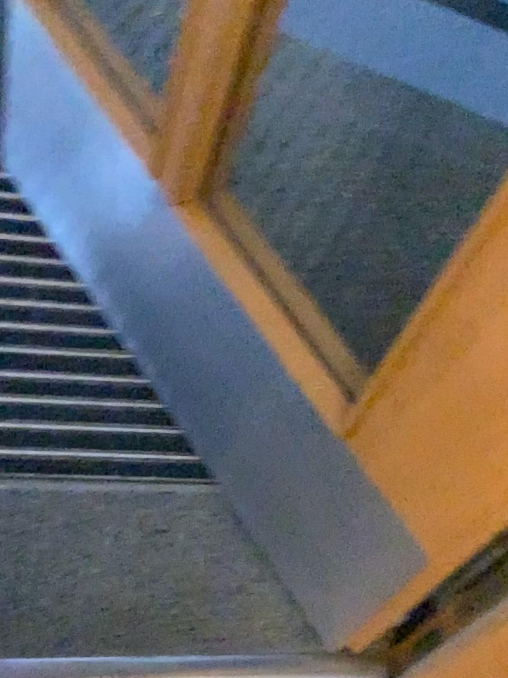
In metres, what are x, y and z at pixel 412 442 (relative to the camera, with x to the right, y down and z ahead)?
(0.14, 0.10, 0.91)

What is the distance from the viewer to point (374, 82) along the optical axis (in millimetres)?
1838

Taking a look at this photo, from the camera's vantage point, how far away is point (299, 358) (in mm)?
1024

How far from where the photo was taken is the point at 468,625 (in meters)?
1.02

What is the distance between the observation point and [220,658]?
3.85 feet

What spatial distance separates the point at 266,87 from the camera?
5.78 feet

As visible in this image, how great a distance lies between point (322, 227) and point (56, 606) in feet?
2.46

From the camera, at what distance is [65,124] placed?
129cm

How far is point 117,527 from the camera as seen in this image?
123cm

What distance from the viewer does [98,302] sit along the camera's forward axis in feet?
4.44

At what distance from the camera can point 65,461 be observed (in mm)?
1256

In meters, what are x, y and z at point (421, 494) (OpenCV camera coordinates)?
(0.15, 0.14, 0.92)

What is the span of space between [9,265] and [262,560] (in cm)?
54

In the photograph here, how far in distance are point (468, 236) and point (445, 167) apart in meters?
1.01

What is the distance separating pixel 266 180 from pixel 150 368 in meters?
0.47

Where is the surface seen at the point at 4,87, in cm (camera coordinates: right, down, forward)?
(-36, -36, 145)
